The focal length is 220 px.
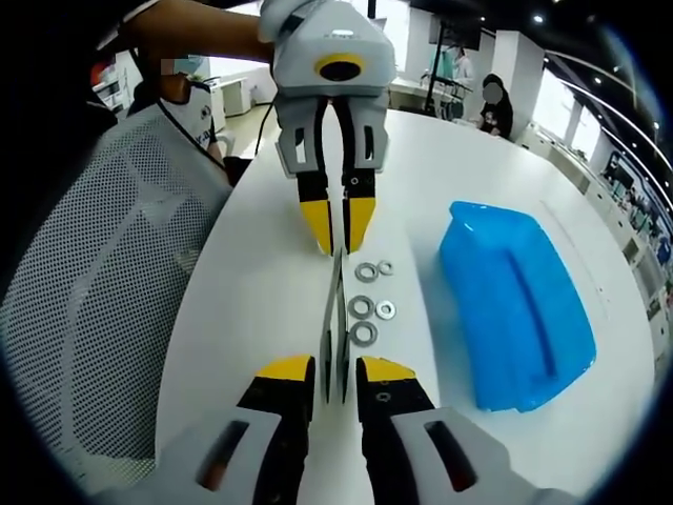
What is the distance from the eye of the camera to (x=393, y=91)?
5.690 feet

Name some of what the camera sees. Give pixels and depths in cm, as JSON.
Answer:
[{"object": "container", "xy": [515, 305], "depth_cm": 15.7}]

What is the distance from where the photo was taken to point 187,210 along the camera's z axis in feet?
0.655

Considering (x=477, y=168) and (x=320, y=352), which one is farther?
(x=477, y=168)

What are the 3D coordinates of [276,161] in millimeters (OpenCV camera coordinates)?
(-95, -142, 304)

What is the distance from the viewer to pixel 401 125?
1.545 feet

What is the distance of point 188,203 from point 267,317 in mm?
162

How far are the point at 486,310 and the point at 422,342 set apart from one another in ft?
0.166

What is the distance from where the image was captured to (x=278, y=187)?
25.6 centimetres

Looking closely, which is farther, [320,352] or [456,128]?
[456,128]

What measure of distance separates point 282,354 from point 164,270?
14.9cm

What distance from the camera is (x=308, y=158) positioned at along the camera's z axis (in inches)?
5.67

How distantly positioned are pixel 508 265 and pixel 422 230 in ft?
0.352

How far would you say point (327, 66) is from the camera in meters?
0.090

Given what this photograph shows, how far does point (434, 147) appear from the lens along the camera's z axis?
387 mm

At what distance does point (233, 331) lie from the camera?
0.459 ft

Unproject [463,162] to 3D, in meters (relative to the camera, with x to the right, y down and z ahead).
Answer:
(0.241, -0.181, 0.355)

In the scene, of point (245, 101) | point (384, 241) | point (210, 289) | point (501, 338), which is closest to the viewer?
point (501, 338)
